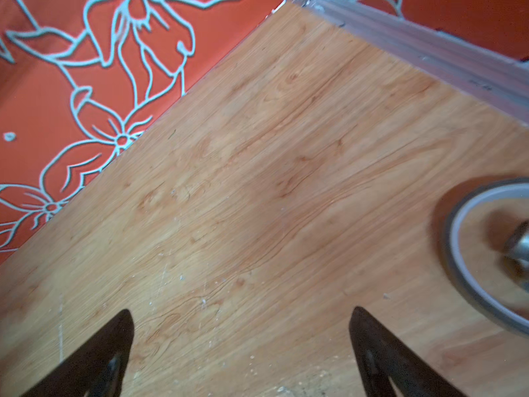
Along the approach vector, what's the offset from the TCP to the tape roll at x=468, y=257?
For the fingertips to be even with the tape roll at x=468, y=257, the arm must advance 0.057 m.
Give the horizontal offset in the image from the fingertips to the tape roll at x=468, y=257.
Centering the tool tip on the tape roll at x=468, y=257 calls for a sideways translation of 0.155 m right.
